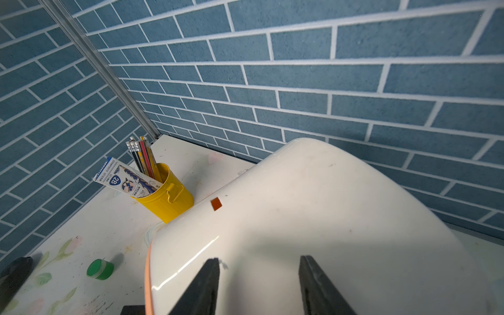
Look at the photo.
Query: The yellow pencil cup on the left side of the tool?
Result: Yep
Query: Distance the end effector must still advance to come level with the yellow pencil cup? Measure in inches.
Result: 9.9 inches
